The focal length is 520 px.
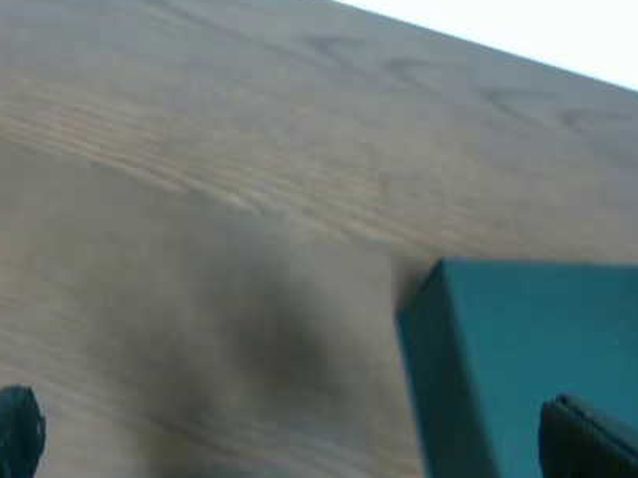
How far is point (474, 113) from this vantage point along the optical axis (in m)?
0.546

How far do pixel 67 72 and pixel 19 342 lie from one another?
257 mm

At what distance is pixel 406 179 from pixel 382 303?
0.436 feet

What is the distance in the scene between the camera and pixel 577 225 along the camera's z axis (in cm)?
48.1

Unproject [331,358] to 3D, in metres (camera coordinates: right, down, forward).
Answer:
(0.008, 0.080, 0.345)

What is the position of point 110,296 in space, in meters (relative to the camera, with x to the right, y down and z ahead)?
(-0.138, 0.038, 0.332)

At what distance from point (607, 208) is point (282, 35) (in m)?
0.371

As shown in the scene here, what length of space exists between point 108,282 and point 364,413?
0.189m

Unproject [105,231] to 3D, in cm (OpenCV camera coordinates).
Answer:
(-15.3, -0.5, 35.9)

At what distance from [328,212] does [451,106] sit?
216mm

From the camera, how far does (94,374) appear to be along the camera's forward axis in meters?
0.301

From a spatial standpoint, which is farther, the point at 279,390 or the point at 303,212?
the point at 303,212

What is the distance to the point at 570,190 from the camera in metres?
0.508

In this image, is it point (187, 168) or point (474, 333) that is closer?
point (474, 333)

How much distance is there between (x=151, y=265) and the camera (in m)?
0.353

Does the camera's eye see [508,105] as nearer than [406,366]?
No

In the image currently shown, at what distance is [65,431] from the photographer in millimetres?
280

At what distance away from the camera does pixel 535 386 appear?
273mm

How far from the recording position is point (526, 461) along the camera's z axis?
0.248m

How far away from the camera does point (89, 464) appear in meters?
0.274

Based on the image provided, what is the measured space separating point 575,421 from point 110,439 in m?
0.267

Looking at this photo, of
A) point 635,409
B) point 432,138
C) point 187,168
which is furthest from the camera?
point 432,138

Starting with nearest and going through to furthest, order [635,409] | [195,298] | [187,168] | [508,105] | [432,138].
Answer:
[635,409] < [195,298] < [187,168] < [432,138] < [508,105]
